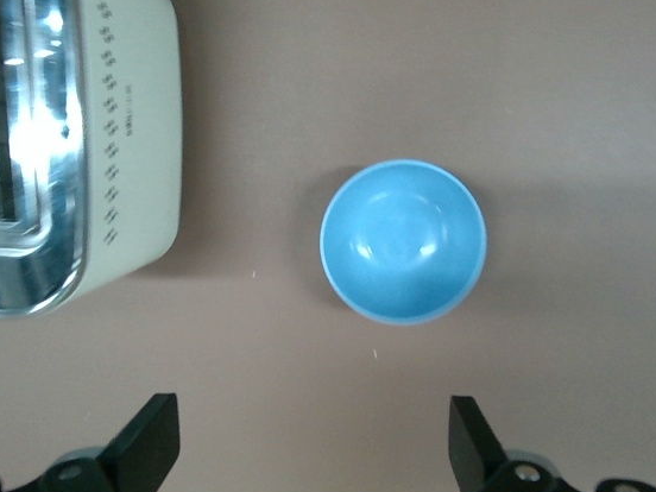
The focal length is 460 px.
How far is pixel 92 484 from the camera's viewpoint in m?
0.105

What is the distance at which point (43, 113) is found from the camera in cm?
24.8

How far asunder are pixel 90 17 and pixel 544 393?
479 mm

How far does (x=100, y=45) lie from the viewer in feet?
0.863

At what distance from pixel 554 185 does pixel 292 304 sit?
26.8 centimetres

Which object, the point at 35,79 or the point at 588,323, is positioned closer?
the point at 35,79

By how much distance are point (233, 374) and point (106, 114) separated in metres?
0.278

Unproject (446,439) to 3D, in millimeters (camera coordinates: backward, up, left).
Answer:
(-458, -195, -119)

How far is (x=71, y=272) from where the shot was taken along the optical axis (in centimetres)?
26.5

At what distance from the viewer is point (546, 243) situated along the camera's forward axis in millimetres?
424

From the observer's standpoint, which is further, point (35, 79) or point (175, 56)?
point (175, 56)

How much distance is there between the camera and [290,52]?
40.7 cm

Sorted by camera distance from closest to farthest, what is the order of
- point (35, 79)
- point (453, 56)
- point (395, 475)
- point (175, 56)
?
1. point (35, 79)
2. point (175, 56)
3. point (453, 56)
4. point (395, 475)

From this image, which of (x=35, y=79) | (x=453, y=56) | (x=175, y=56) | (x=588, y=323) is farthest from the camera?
(x=588, y=323)

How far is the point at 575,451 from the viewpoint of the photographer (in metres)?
0.454

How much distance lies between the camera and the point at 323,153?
0.421 meters

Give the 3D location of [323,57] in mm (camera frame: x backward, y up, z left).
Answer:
(-407, 166, 4)

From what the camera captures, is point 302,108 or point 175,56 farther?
point 302,108

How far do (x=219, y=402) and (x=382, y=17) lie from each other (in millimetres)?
393

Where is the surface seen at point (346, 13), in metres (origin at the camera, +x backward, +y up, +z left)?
(-0.400, 0.202, -0.016)

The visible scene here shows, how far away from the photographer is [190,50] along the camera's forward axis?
1.343ft

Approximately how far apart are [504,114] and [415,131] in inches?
3.19
